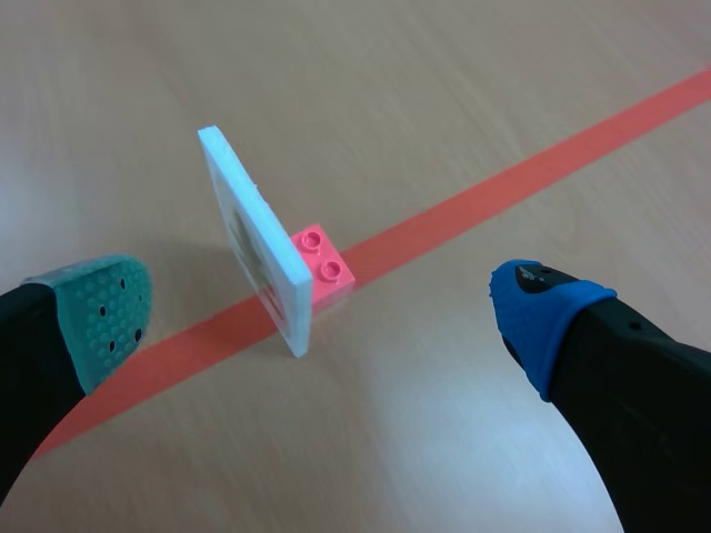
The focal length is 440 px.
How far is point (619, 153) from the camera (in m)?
0.26
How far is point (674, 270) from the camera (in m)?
0.23
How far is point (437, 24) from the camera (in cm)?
28.8
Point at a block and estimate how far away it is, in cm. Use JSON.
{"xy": [334, 280], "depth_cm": 19.4}
